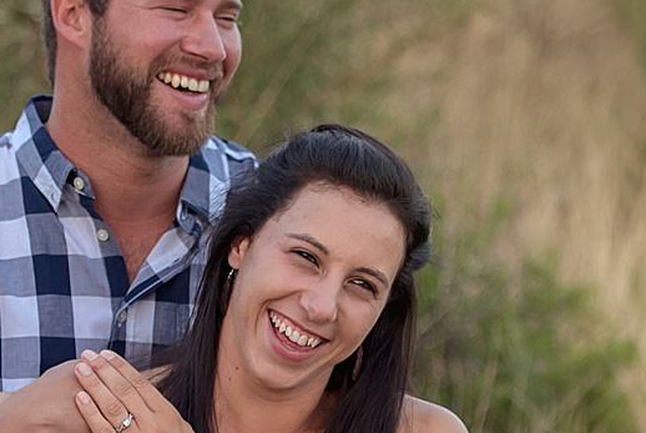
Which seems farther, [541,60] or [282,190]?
[541,60]

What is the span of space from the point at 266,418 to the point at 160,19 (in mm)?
1046

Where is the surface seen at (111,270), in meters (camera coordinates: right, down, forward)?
(-0.45, 0.11, 3.12)

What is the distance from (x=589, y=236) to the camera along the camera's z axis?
6.36 meters

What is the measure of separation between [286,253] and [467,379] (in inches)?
103

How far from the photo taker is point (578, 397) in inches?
198

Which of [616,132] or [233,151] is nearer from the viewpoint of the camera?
[233,151]

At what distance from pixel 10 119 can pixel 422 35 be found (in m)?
2.06

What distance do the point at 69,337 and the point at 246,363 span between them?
1.84 feet

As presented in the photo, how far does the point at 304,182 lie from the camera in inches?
106

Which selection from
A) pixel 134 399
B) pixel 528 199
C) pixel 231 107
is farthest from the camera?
pixel 528 199

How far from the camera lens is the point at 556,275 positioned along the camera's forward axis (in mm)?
5827

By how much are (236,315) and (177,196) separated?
0.68m

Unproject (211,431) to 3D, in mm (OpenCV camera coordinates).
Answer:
(-206, 395, 2697)

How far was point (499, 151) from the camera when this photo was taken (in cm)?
718

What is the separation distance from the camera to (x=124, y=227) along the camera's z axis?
3.22 m

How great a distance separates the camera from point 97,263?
310cm

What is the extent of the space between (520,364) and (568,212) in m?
1.91

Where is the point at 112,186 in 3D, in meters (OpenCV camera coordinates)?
(-0.46, -0.06, 3.22)

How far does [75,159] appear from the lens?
322 cm

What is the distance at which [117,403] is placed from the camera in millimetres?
2411

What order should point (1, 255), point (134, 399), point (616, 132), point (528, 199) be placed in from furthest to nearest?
point (616, 132) > point (528, 199) > point (1, 255) > point (134, 399)
